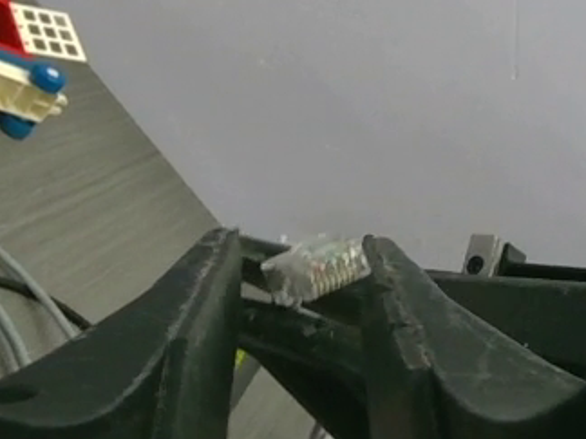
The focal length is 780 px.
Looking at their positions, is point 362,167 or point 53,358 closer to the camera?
point 53,358

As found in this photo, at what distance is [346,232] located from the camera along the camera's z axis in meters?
0.768

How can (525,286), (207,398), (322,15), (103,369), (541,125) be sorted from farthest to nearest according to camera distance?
1. (322,15)
2. (541,125)
3. (525,286)
4. (207,398)
5. (103,369)

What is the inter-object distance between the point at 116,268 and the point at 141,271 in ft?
0.087

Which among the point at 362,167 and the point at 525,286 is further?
the point at 362,167

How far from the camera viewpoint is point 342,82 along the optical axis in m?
0.733

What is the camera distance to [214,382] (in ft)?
0.385

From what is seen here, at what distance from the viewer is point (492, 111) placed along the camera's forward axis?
690 millimetres

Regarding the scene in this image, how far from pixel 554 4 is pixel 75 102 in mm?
442

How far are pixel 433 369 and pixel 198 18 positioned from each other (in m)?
0.724

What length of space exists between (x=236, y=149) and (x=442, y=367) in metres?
0.712

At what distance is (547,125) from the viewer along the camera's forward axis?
677 millimetres

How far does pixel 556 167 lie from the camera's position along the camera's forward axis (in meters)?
0.683

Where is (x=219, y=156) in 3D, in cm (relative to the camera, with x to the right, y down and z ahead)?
(-7.4, -6.5, 79.3)

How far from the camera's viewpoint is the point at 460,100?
698 mm

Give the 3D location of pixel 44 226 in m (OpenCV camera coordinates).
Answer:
(-0.189, 0.005, 0.601)

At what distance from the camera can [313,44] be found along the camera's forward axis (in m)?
0.732

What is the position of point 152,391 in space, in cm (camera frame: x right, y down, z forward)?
(-1.4, 1.7, 8.1)

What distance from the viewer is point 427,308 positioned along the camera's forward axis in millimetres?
104

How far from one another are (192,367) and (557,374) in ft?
0.137

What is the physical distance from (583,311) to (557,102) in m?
0.549

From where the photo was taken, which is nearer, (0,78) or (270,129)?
(0,78)

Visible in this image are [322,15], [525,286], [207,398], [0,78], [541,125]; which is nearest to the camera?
[207,398]
